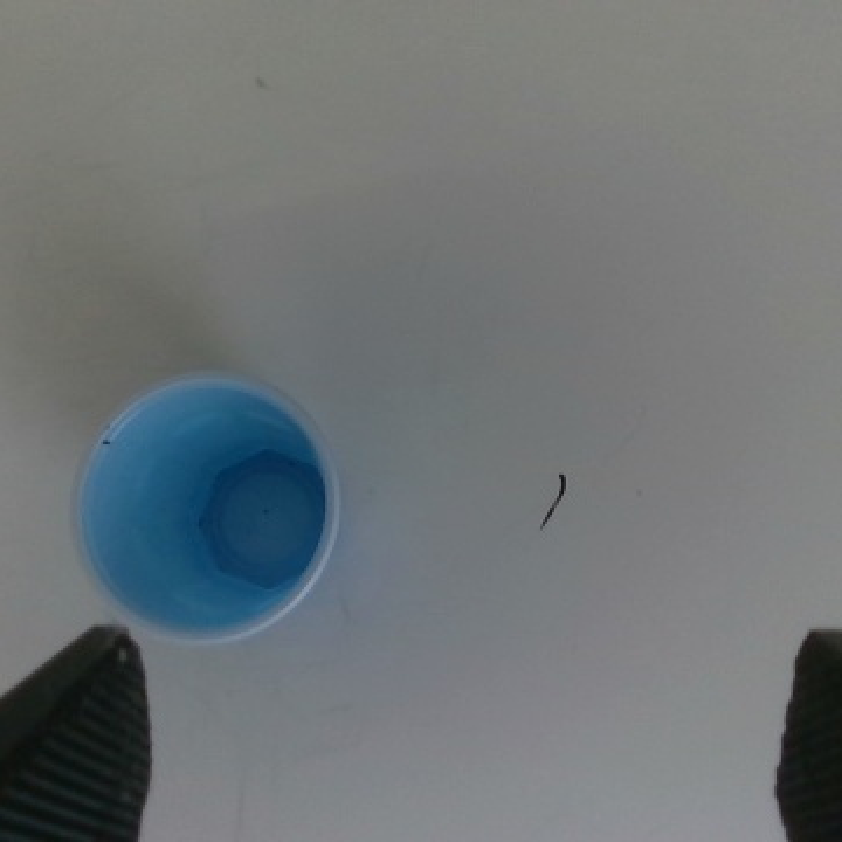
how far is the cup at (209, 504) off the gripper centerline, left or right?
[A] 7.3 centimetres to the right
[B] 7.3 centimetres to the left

[B]

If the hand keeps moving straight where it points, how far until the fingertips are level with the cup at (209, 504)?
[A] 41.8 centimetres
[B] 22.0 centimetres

[B]

